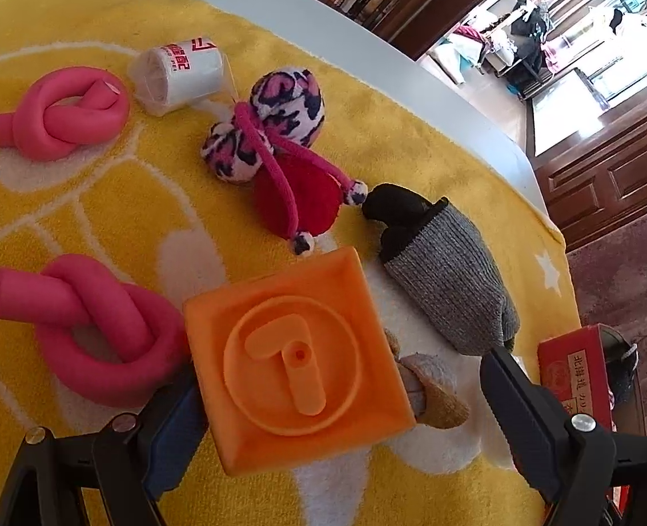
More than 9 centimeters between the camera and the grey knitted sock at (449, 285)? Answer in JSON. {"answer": true}
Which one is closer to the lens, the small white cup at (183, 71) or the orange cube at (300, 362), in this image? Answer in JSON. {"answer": "orange cube"}
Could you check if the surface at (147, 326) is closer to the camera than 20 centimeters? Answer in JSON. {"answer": true}
